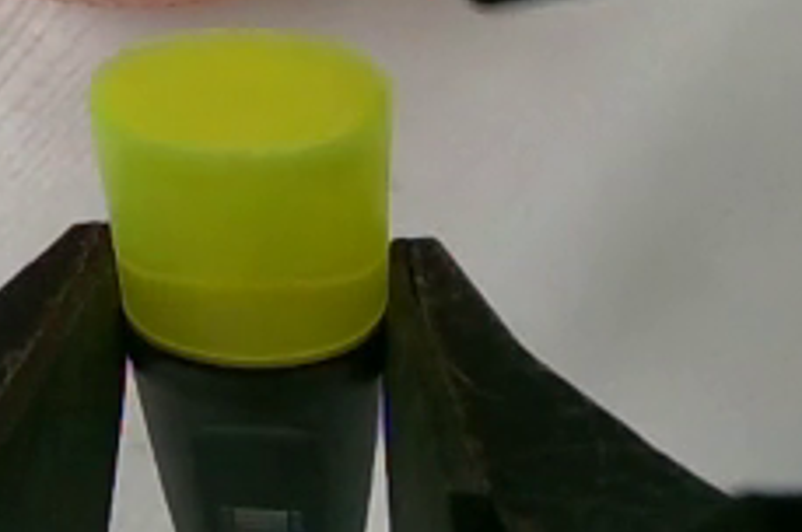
Q: How wide is the yellow cap at x=239, y=138 from the gripper's point of view (meters)?
A: 0.024 m
